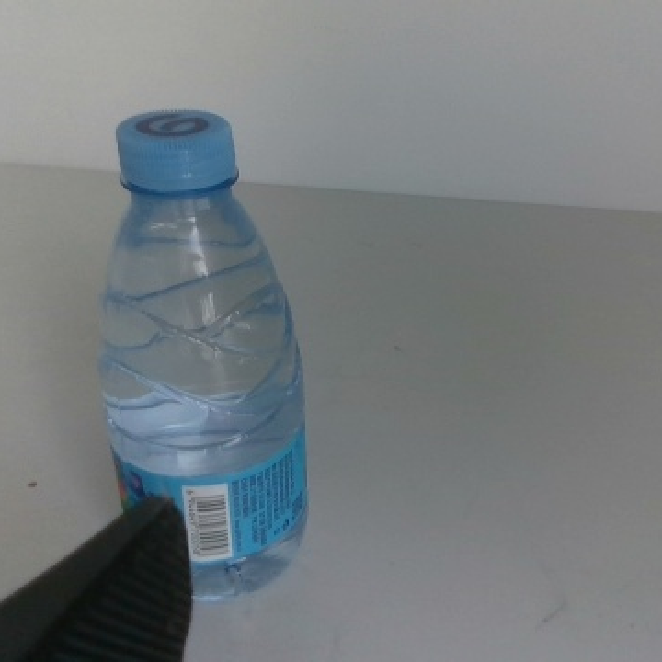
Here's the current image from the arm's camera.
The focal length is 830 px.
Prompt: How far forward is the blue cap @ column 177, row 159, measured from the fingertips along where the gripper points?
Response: 11.5 centimeters

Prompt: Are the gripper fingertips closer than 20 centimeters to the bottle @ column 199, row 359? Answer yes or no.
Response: yes

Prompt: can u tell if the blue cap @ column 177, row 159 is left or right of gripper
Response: left

